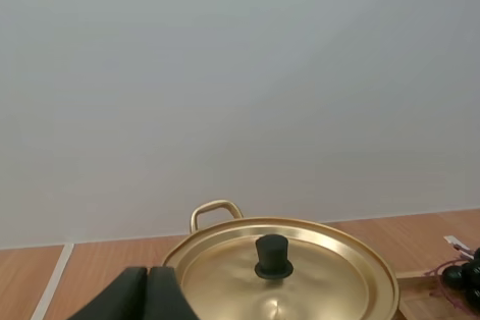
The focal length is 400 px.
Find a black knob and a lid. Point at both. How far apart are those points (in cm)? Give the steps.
Black knob: pixel (273, 267), depth ≈ 28.4 cm
Lid: pixel (289, 290), depth ≈ 27.1 cm
Offset across the image ≈ 1.6 cm
Depth offset = 28.4 - 27.1 = 1.3 cm
Distance = sqrt(offset across the image^2 + depth offset^2) = sqrt(1.6^2 + 1.3^2) = 2.1 cm
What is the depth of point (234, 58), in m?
0.43
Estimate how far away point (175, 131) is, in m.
0.46
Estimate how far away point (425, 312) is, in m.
0.33
